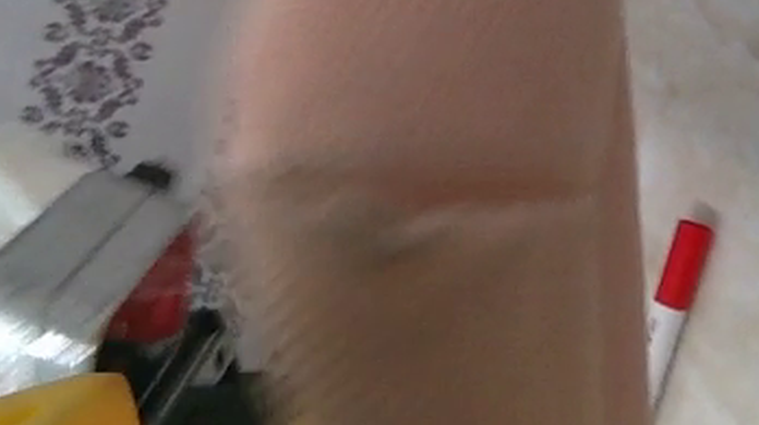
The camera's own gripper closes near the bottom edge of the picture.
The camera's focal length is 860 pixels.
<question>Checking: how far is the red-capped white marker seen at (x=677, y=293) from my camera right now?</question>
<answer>37.7 centimeters</answer>
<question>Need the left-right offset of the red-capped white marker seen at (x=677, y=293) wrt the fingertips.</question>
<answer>right: 9.1 centimeters</answer>
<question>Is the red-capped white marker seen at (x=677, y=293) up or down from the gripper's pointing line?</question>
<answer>down</answer>
